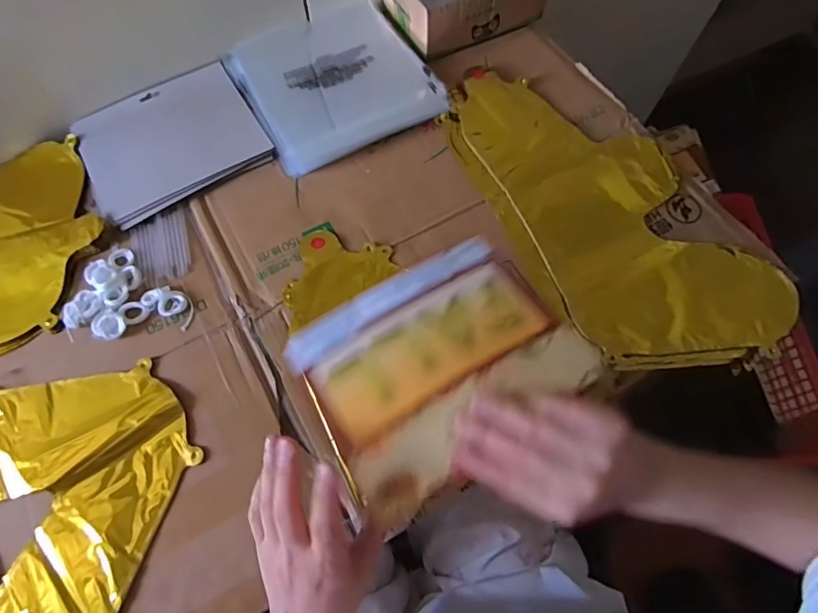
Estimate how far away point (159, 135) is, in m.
0.574
